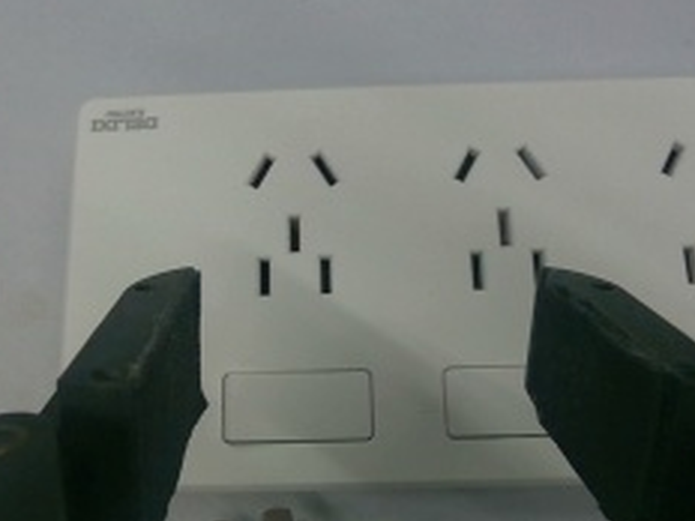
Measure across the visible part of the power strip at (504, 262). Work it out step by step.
Actual size ≈ 8.4 cm
Edge pixels: (499, 84), (511, 479)
Size in pixels = √((511 − 499)² + (479 − 84)²) = 395 px
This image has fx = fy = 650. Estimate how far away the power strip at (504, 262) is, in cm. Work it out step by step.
Distance from the camera = focal length × actual size ÷ size in pixels = 650 × 8.4 ÷ 395 = 13.8 cm
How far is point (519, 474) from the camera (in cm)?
12.5
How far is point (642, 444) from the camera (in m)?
0.071
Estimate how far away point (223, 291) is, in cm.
13.6
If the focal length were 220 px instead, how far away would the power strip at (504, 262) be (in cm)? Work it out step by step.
Distance from the camera = focal length × actual size ÷ size in pixels = 220 × 8.4 ÷ 395 = 4.7 cm
